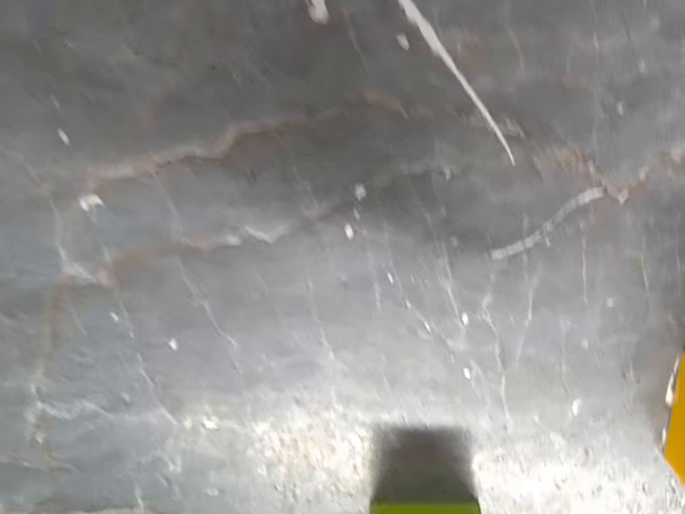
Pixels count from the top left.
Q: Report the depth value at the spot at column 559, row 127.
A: 6.3 inches
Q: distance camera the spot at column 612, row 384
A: 6.8 inches
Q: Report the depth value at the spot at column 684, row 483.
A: 6.4 inches
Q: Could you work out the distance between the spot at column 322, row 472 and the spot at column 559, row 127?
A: 4.2 inches
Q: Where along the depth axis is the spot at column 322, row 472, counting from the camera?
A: 7.3 inches
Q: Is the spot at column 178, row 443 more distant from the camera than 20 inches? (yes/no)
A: No
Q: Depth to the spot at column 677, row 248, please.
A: 6.4 inches
